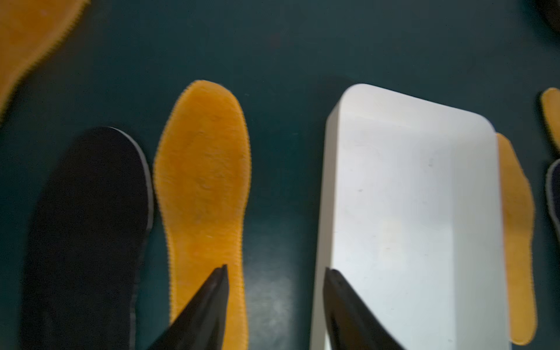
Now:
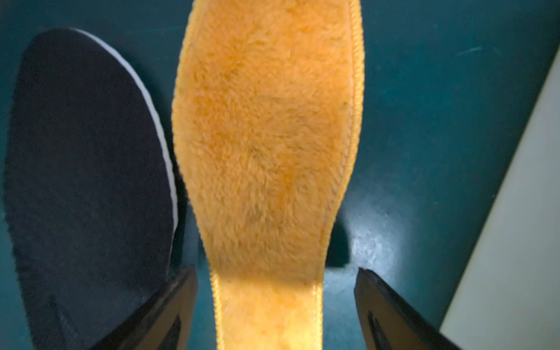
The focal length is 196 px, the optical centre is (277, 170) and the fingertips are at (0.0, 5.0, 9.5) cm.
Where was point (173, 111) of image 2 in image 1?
[156, 162]
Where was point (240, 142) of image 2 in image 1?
[191, 176]
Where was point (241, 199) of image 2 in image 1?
[191, 206]
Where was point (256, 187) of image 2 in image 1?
[199, 198]
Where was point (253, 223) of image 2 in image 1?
[197, 219]
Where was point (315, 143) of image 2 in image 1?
[229, 174]
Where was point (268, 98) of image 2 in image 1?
[207, 156]
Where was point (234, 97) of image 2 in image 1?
[188, 155]
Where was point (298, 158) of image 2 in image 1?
[221, 182]
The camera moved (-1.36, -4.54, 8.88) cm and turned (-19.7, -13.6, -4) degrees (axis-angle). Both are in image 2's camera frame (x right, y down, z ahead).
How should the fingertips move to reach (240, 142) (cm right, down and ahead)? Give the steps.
Same point in image 1: (191, 176)
Lens distortion: small
With the camera's turn undone = (191, 176) rotated by (19.7, 13.6, 4) degrees = (242, 104)
Shift in y = 104 − 142 = -38 px
Pixels from centre = 104 − 170 = -66 px
Depth = (focal length × move down − pixels from centre × move ahead) ÷ shift = (196 × (-4.54) − (-66) × 8.88) ÷ (-38) = (-889.84 − (-586.08)) ÷ (-38) = -303.76 ÷ (-38) = 8.0 cm
Right of the camera = (x − centre x) × depth ÷ focal length = (240 − 277) × 8.0 ÷ 196 = -1.5 cm
Down from the camera = (y − centre y) × depth ÷ focal length = (142 − 170) × 8.0 ÷ 196 = -1.1 cm
From the fingertips = (right, down, depth) − fingertips = (-1.5, -1.1, 8.0) − (0.0, 5.0, 9.5) = (-1.5, -6.1, -1.5) cm
Would the fingertips close on that exact spot? no
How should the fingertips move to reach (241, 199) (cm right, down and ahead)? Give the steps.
Same point in image 1: (191, 206)
Lens distortion: small
With the camera's turn undone = (191, 206) rotated by (19.7, 13.6, 4) degrees = (243, 133)
Shift in y = 133 − 199 = -66 px
Pixels from centre = 133 − 170 = -37 px
Depth = (focal length × move down − pixels from centre × move ahead) ÷ shift = (196 × (-4.54) − (-37) × 8.88) ÷ (-66) = (-889.84 − (-328.56)) ÷ (-66) = -561.28 ÷ (-66) = 8.5 cm
Right of the camera = (x − centre x) × depth ÷ focal length = (241 − 277) × 8.5 ÷ 196 = -1.6 cm
Down from the camera = (y − centre y) × depth ÷ focal length = (199 − 170) × 8.5 ÷ 196 = 1.3 cm
From the fingertips = (right, down, depth) − fingertips = (-1.6, 1.3, 8.5) − (0.0, 5.0, 9.5) = (-1.6, -3.7, -1.0) cm
Would the fingertips close on that exact spot? no
